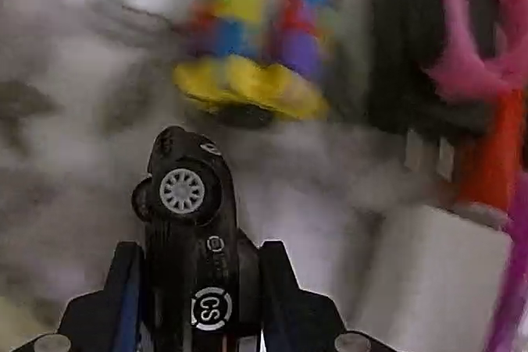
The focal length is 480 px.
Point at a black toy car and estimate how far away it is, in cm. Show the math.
Position in the image: (198, 342)
Endpoints: (142, 283), (258, 279)
Apparent size = sqrt((258 - 142)**2 + (283 - 279)**2) = 116 px
Real size ~ 2.7 cm
Depth = focal length * real size / apparent size = 480 * 2.7 / 116 = 11.2 cm
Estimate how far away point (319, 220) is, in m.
0.14
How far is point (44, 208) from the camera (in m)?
0.13
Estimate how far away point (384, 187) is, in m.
0.15
